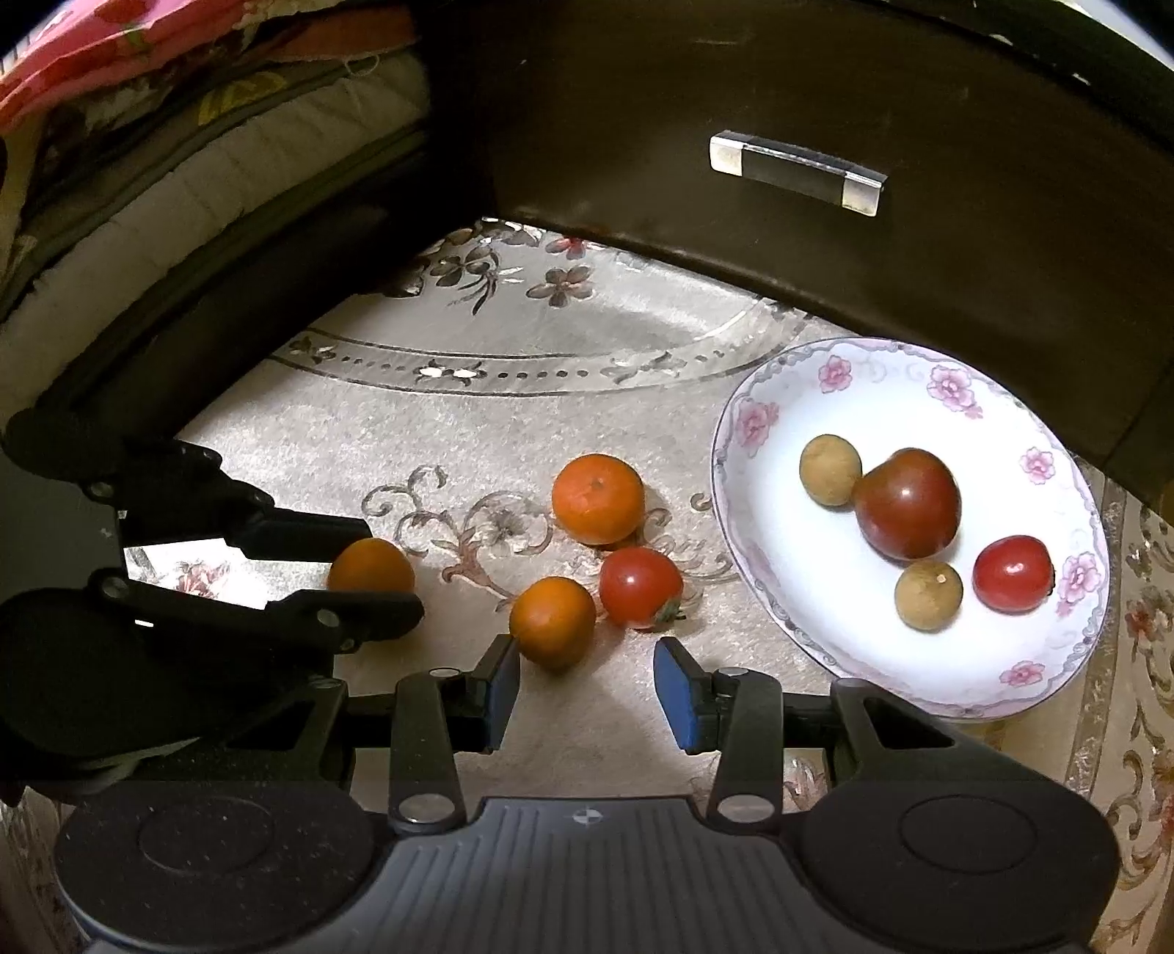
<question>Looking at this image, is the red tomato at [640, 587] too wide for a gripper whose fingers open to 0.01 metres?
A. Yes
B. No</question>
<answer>A.</answer>
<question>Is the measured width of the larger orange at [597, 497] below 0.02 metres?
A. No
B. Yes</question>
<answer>A.</answer>
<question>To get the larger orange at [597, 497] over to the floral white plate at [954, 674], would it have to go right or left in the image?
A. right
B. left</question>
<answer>A.</answer>
